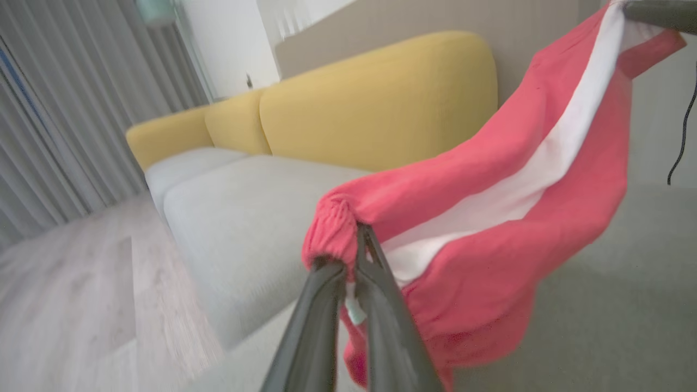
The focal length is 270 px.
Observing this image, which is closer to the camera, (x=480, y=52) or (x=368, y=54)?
(x=480, y=52)

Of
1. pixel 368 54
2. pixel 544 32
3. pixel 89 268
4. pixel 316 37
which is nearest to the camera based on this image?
pixel 544 32

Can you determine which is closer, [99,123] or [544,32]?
[544,32]

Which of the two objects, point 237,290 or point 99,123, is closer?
point 237,290

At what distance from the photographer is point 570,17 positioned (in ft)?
1.948

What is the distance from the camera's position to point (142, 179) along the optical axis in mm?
2789

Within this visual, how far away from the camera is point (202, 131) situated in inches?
90.17

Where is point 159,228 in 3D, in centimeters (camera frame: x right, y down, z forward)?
(-126.9, 13.2, 174.9)

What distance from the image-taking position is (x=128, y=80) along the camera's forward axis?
256.2cm

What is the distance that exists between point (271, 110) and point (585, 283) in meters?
1.329

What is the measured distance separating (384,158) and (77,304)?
4.933ft

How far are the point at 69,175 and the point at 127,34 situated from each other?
1.479 m

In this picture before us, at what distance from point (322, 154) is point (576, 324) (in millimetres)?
962

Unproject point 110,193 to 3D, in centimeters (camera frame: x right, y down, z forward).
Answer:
(-245.4, -15.6, 265.3)

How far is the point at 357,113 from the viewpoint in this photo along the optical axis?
84.1cm

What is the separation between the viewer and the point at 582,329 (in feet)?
0.807

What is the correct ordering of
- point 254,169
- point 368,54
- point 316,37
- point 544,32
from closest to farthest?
point 544,32
point 368,54
point 254,169
point 316,37

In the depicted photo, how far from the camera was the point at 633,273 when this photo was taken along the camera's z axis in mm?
287

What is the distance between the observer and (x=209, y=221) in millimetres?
728

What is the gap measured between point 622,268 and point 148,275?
159.5cm

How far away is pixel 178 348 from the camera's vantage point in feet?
2.650

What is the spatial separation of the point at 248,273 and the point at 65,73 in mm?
3271

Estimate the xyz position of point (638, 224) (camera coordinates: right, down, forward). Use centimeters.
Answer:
(39.7, 2.2, 34.8)
